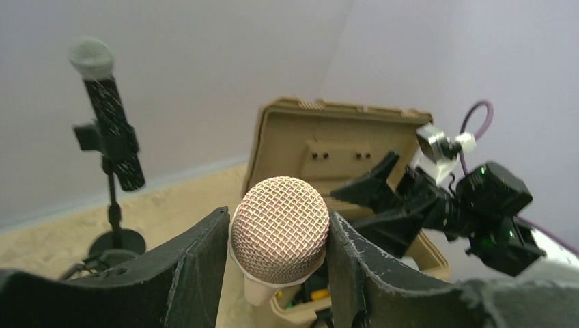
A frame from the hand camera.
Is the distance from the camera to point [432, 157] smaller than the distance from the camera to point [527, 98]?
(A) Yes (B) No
(A)
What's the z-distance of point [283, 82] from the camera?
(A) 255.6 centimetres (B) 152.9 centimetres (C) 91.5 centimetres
(C)
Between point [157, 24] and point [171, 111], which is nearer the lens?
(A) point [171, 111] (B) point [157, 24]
(B)
